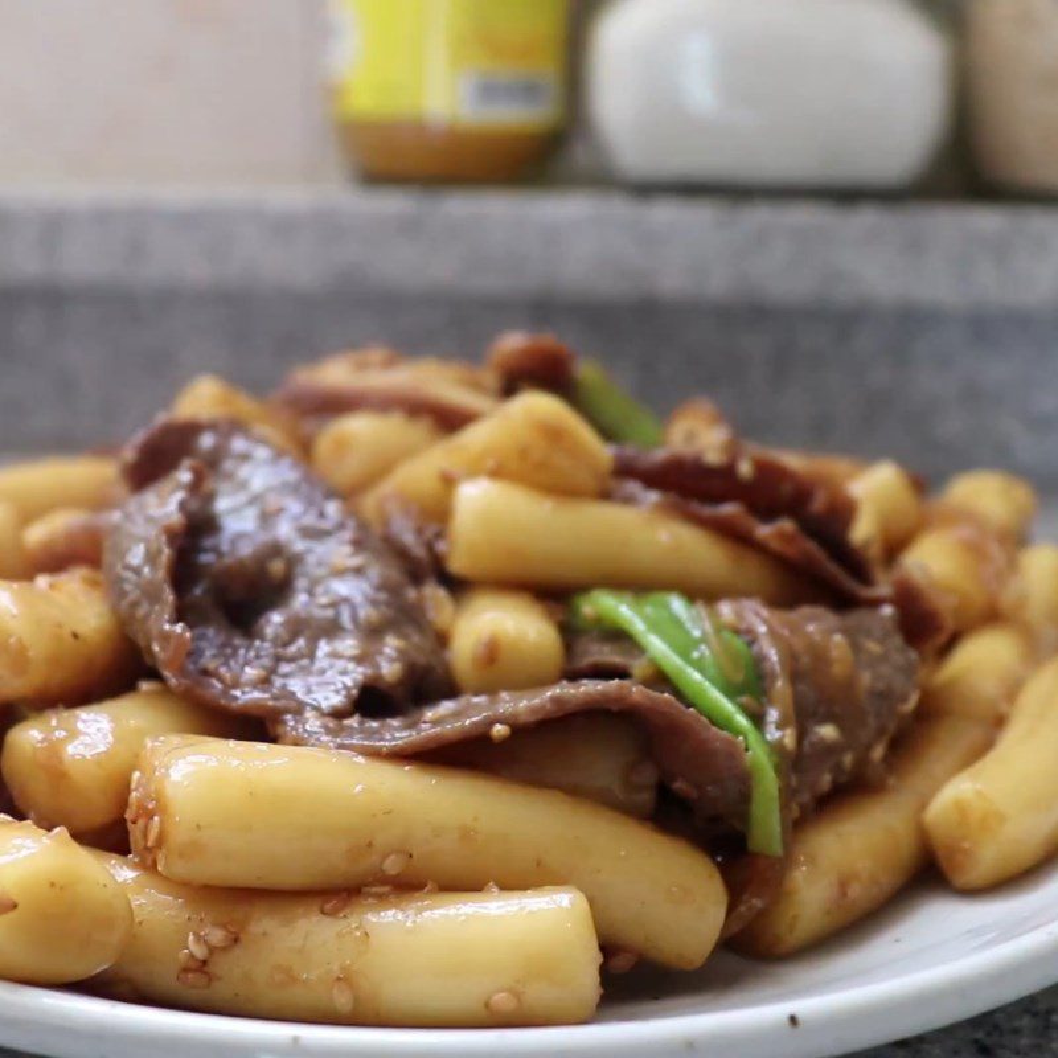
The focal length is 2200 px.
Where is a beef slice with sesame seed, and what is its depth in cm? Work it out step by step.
Position in the image: (802, 687)
Edges: (569, 639), (913, 708)
Apparent size = sqrt((913 - 569)^2 + (708 - 639)^2) = 351 px
Real size: about 3.7 cm
Depth = focal length * real size / apparent size = 2200 * 3.7 / 351 = 23.2 cm
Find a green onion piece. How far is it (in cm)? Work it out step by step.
Position in the image: (694, 687)
Edges: (623, 591), (782, 851)
Apparent size = sqrt((782 - 623)^2 + (851 - 591)^2) = 305 px
Real size: about 3.2 cm
Depth = focal length * real size / apparent size = 2200 * 3.2 / 305 = 23.1 cm
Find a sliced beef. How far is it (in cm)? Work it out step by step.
Position in the image: (691, 754)
Edges: (278, 738), (913, 691)
Apparent size = sqrt((913 - 278)^2 + (738 - 691)^2) = 637 px
Real size: about 6.6 cm
Depth = focal length * real size / apparent size = 2200 * 6.6 / 637 = 22.8 cm
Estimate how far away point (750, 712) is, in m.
0.228
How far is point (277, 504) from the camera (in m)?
0.253
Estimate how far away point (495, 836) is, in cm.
20.9
